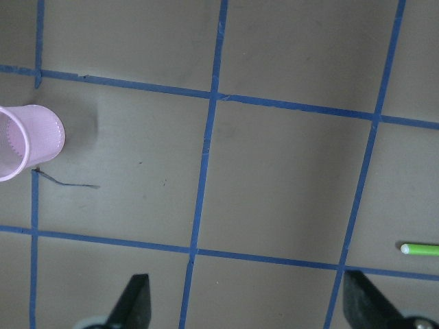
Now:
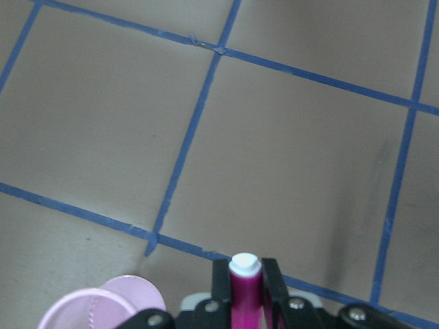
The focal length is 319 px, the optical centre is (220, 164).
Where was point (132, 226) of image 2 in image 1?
[18, 68]
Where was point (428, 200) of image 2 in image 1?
out of view
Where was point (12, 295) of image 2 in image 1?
out of view
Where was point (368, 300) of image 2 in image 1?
[211, 90]
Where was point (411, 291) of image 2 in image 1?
[242, 78]
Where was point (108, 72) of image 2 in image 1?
out of view
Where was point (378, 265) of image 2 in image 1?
[215, 62]
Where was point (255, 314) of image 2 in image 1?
on the gripper
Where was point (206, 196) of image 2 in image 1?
[69, 31]
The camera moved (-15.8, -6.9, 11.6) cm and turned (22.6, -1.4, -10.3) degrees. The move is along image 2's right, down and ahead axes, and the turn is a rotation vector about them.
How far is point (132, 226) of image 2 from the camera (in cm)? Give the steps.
In image 1: (18, 68)
Lens distortion: small
Corrected for the turn = (18, 68) rotated by (-22.6, 1.4, 10.3) degrees = (48, 165)
Disparity in x = 48 - 132 = -84 px
Pixels from centre = 48 - 220 = -172 px
Depth = (focal length × move right - pixels from centre × move ahead) / disparity = (319 × (-15.8) - (-172) × 11.6) / (-84) = (-5040.2 - (-1995.2)) / (-84) = -3045 / (-84) = 36.2 cm
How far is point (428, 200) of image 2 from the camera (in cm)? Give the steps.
In image 1: out of view, so can't triangulate
Depth by eye ≈ 36.0 cm
